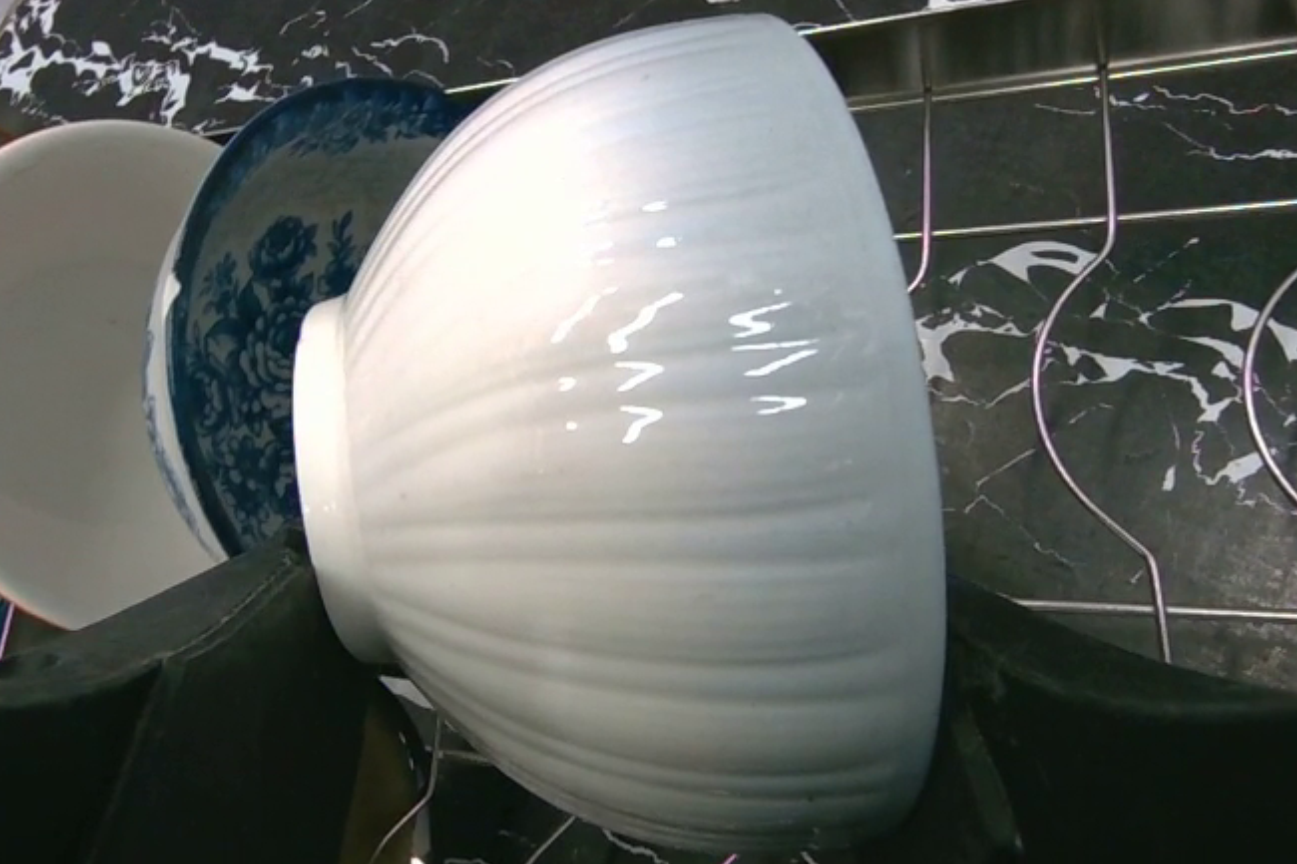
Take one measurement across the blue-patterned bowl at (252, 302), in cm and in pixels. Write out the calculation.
True span ≈ 8.5 cm
Edges: (179, 512), (359, 78)
Apparent span = √((359 − 179)² + (512 − 78)²) = 470 px
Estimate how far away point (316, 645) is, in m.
0.105
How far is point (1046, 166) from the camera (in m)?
0.241
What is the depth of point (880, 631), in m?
0.074
